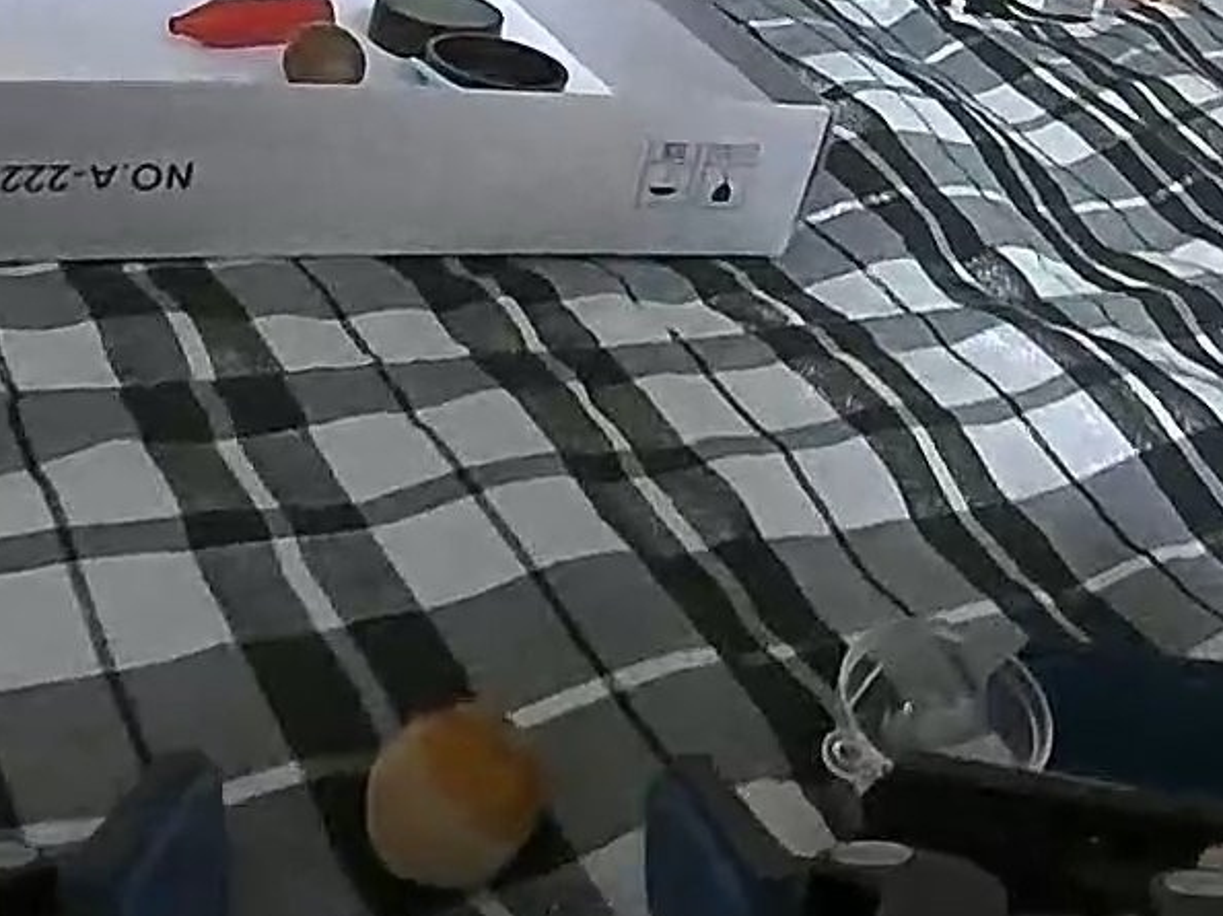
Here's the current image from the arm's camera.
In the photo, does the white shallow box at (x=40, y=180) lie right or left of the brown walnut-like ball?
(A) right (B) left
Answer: (B)
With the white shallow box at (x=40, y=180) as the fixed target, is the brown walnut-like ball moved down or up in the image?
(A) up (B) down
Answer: (A)
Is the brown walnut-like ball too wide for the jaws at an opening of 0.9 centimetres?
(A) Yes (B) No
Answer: (A)
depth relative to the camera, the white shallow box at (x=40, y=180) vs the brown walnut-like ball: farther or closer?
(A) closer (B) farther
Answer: (B)
